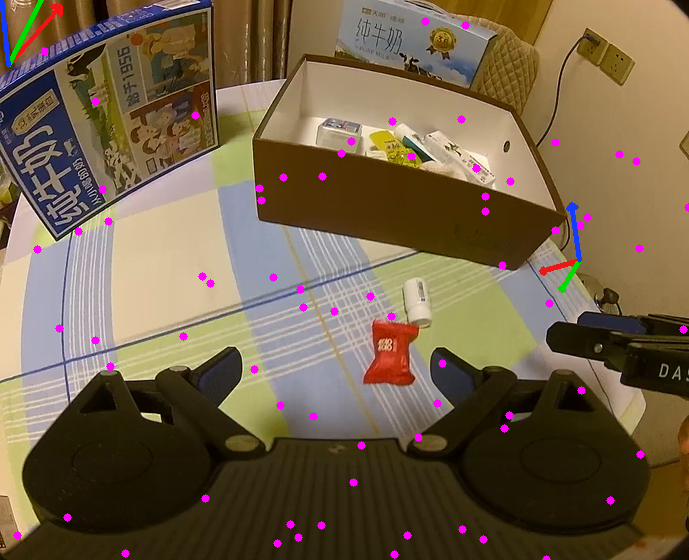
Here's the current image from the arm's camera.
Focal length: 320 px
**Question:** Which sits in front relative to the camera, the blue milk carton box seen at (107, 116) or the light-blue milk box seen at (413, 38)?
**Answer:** The blue milk carton box is nearer.

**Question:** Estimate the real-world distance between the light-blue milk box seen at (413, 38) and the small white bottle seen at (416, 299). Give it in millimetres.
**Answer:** Straight line: 445mm.

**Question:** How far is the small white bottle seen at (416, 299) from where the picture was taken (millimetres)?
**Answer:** Roughly 325mm.

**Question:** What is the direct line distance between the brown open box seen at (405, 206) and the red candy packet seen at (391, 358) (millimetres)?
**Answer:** 152mm or so.

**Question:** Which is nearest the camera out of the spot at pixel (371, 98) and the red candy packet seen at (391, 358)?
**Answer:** The red candy packet seen at (391, 358).

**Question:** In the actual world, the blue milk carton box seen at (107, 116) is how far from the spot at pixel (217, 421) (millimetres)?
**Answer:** ~371mm

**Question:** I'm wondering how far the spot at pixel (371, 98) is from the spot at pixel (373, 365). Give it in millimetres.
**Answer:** approx 394mm

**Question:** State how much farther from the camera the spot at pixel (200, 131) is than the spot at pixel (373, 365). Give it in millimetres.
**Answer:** Approximately 83mm.

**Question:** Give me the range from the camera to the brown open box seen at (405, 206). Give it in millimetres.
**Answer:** Maybe 321mm.

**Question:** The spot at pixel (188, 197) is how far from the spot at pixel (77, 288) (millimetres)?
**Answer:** It comes to 185mm.

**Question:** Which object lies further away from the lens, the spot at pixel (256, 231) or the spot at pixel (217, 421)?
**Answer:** Probably the spot at pixel (256, 231).

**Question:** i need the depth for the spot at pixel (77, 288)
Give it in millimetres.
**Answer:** Somewhere near 290mm.

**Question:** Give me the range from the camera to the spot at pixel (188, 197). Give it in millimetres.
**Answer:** About 375mm.

